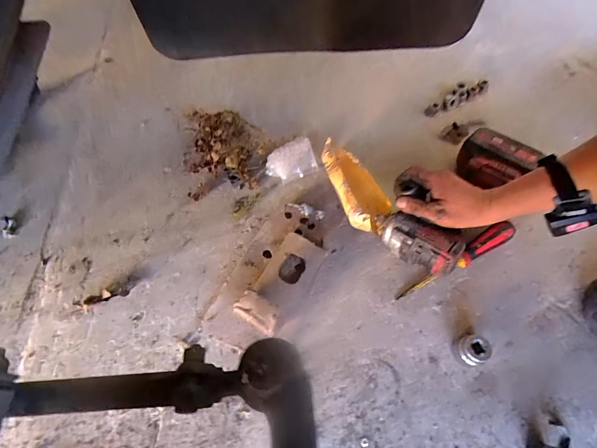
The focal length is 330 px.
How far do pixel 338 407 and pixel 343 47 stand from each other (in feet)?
1.528

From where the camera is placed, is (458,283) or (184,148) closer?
(458,283)

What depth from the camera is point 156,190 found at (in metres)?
0.627

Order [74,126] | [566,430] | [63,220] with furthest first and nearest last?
[74,126] → [63,220] → [566,430]

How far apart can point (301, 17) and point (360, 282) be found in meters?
0.372

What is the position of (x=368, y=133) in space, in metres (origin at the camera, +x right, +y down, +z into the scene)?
(0.142, -0.182, 0.655)

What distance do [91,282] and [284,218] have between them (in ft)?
1.134

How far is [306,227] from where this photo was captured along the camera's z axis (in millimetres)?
560

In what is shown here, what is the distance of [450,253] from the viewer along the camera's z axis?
449 millimetres

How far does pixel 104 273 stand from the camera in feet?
1.834

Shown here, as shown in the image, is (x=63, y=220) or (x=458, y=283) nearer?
(x=458, y=283)

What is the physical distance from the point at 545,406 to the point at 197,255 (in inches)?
21.56

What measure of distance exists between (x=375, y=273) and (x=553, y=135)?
46.4 centimetres

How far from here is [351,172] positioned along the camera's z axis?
0.621m

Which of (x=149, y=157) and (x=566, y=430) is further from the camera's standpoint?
(x=149, y=157)

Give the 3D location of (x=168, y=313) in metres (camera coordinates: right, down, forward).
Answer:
(-0.208, 0.143, 0.520)

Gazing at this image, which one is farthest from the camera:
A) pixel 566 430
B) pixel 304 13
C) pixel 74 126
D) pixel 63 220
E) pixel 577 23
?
pixel 577 23

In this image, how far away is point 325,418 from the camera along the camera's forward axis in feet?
1.433

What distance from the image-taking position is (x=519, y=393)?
43.2 centimetres

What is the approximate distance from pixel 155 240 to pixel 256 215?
0.184 metres

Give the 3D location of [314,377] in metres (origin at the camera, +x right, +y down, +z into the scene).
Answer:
(0.022, 0.218, 0.462)

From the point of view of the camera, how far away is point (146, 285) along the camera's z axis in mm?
542

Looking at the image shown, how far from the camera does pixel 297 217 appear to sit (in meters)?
0.575
